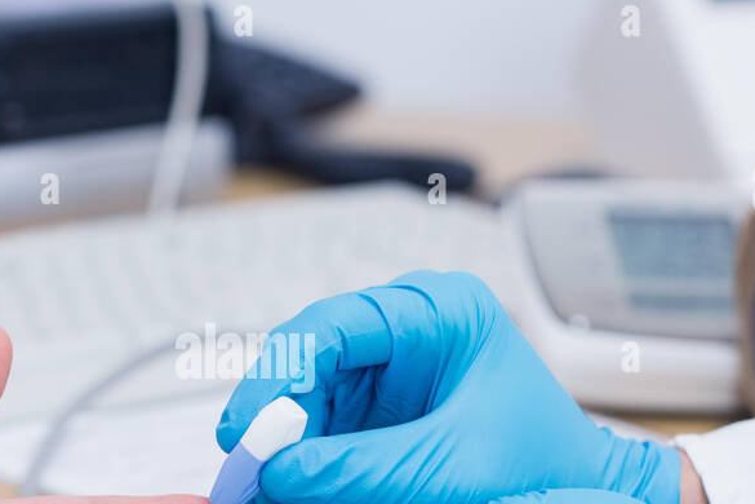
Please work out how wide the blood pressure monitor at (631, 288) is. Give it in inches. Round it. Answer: approximately 4 inches
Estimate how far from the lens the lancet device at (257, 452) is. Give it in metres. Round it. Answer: approximately 0.70 metres
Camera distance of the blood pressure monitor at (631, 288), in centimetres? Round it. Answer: approximately 95 centimetres
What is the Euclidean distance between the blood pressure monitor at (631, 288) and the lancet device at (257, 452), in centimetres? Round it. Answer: approximately 29 centimetres
